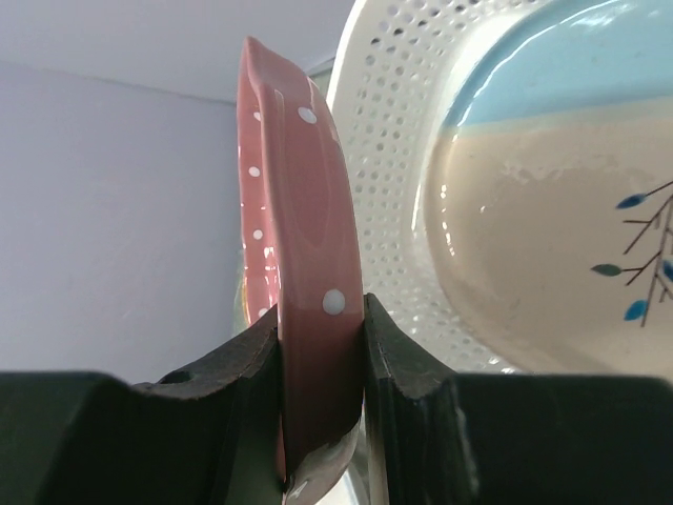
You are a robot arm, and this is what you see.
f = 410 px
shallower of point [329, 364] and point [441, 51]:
point [329, 364]
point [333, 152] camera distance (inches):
4.6
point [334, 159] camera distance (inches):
4.6
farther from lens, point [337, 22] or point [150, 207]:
point [150, 207]
